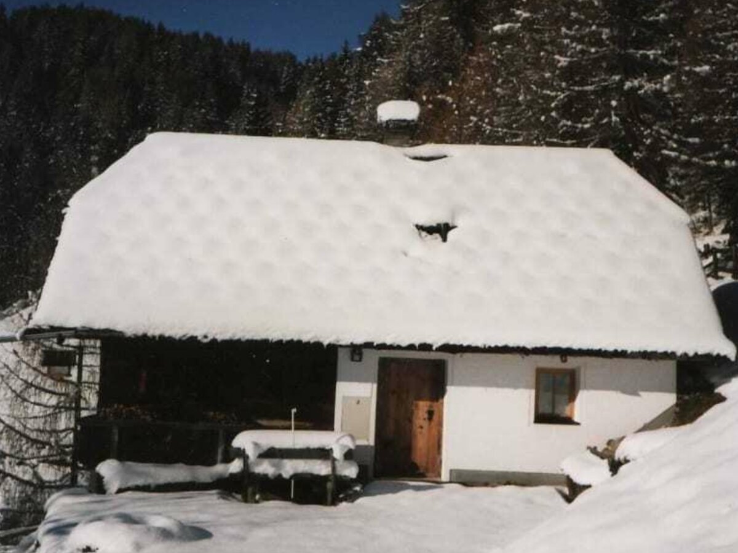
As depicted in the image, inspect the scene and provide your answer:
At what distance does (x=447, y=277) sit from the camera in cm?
1234

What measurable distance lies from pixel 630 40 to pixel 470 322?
1290cm

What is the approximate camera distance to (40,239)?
27.0 m

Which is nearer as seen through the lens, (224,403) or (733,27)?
(224,403)

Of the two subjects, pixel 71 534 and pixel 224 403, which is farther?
pixel 224 403

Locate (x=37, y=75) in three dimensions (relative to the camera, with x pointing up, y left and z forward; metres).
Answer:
(9.18, 15.13, 34.00)

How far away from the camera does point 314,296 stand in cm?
1191

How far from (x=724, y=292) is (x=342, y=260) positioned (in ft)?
30.0

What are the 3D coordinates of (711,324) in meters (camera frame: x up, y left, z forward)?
(-0.76, -5.48, 11.97)

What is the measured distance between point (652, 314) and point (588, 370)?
1349 millimetres

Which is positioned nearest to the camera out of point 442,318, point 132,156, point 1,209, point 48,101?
point 442,318

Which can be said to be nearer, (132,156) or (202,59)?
(132,156)

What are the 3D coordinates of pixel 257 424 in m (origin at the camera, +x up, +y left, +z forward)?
(-2.34, 1.76, 11.82)

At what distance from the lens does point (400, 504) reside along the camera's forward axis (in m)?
10.5

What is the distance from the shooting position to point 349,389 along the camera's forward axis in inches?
471

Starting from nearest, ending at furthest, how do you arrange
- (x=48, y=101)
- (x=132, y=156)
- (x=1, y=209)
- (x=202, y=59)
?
(x=132, y=156) < (x=1, y=209) < (x=48, y=101) < (x=202, y=59)

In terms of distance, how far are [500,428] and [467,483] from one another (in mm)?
1008

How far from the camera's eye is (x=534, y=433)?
39.1 feet

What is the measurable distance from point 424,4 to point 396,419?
98.6 feet

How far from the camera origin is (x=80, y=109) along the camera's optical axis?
37811 mm

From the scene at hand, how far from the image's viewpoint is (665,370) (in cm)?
1214

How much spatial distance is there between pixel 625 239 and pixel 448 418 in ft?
14.8

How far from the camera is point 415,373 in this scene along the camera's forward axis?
12.2 m
